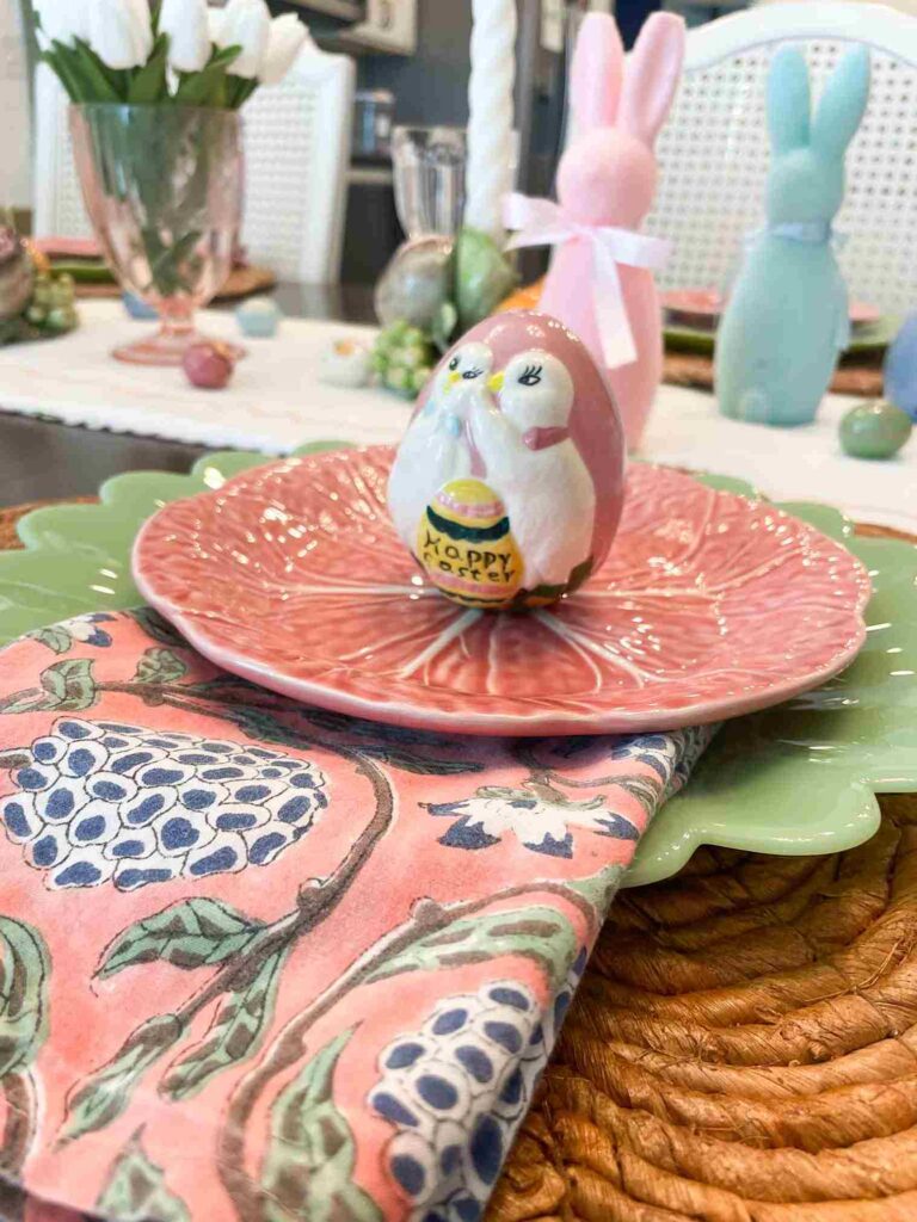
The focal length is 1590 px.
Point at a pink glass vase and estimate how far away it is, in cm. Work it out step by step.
Location: (161, 209)
Opposite edges: (149, 106), (182, 360)
Apparent size = √((182 − 149)² + (360 − 106)²) = 256 px
Physical size ≈ 18.0 cm
Depth = focal length × physical size / apparent size = 1590 × 18.0 / 256 = 111.8 cm
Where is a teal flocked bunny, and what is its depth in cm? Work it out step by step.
Location: (794, 252)
Opposite edges: (764, 420), (856, 47)
Apparent size = √((856 − 764)² + (420 − 47)²) = 384 px
Physical size ≈ 24.4 cm
Depth = focal length × physical size / apparent size = 1590 × 24.4 / 384 = 101.0 cm
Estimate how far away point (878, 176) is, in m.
1.537
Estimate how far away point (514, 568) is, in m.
0.689
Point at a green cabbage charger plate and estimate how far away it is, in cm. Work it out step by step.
Location: (856, 346)
Opposite edges: (665, 339), (898, 332)
Apparent size = √((898 − 665)² + (339 − 332)²) = 233 px
Physical size ≈ 18.4 cm
Depth = focal length × physical size / apparent size = 1590 × 18.4 / 233 = 125.6 cm
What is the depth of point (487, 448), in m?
0.683
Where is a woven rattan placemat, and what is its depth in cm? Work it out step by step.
Location: (229, 290)
Opposite edges: (78, 292), (275, 283)
Apparent size = √((275 − 78)² + (292 − 283)²) = 197 px
Physical size ≈ 19.9 cm
Depth = focal length × physical size / apparent size = 1590 × 19.9 / 197 = 160.6 cm
